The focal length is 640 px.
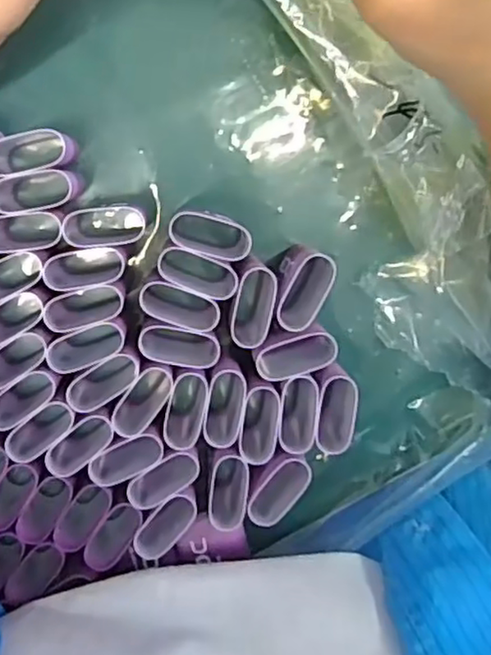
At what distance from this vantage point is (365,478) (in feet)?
1.096

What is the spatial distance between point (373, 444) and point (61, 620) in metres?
0.164

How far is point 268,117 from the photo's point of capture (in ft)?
0.975

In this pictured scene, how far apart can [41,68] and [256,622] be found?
0.833 ft

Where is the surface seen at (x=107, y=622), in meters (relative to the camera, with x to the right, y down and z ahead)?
(-0.057, 0.116, 0.268)

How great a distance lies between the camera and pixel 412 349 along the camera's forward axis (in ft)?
1.041

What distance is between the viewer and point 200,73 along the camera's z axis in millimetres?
292

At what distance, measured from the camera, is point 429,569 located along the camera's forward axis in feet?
0.888

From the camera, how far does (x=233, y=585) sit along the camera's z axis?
0.286m

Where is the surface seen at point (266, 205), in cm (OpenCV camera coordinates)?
(0.9, -6.1, 31.1)

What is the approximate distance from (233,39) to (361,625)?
24.8cm

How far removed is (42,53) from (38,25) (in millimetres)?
13

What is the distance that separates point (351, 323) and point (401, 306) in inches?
0.98

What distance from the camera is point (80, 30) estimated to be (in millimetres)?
277

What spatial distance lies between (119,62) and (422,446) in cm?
23.5

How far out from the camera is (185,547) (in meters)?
0.326

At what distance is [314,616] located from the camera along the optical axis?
0.887 feet

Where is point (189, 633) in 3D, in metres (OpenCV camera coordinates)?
(-0.024, 0.116, 0.266)
